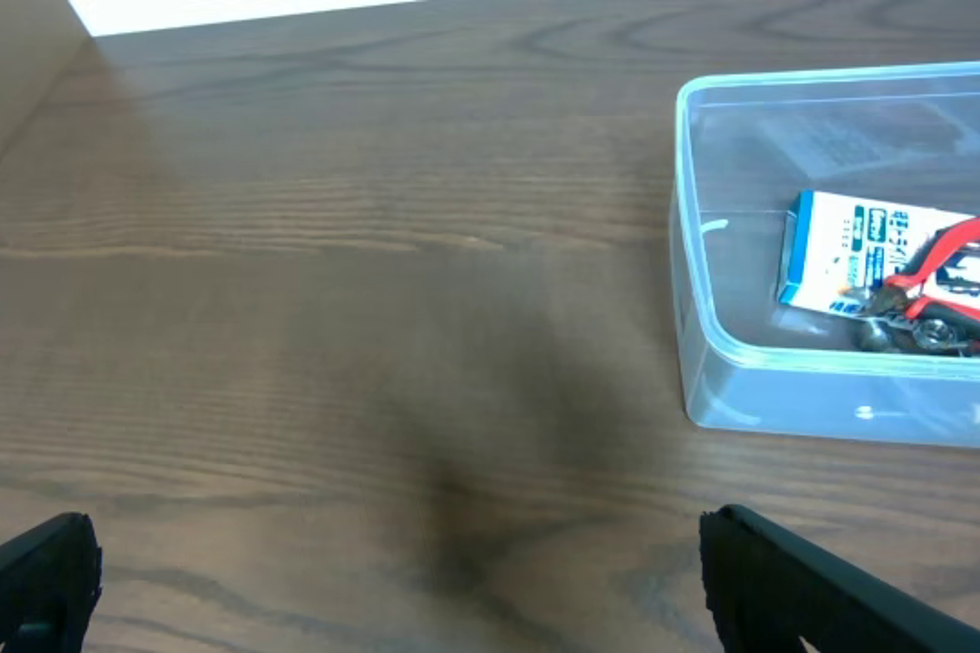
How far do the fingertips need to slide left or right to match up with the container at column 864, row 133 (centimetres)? 26.2 to the right
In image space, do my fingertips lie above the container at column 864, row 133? no
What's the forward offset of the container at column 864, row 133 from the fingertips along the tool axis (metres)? 0.290
